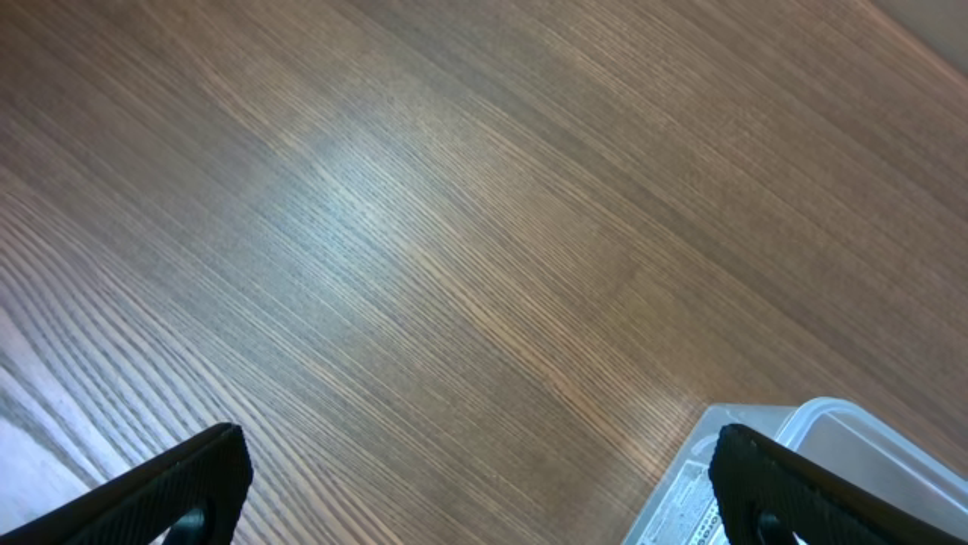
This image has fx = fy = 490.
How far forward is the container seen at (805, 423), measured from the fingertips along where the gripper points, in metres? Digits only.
0.091
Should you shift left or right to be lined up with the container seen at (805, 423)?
right
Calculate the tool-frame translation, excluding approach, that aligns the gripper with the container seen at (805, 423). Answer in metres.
right by 0.140, then down by 0.079
